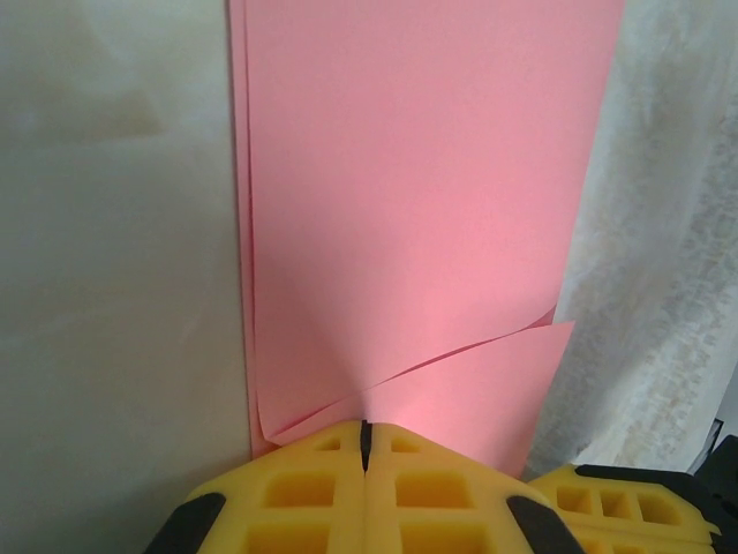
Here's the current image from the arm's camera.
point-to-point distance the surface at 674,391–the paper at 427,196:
31.4cm
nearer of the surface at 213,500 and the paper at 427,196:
The surface at 213,500
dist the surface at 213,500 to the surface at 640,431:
29.5cm
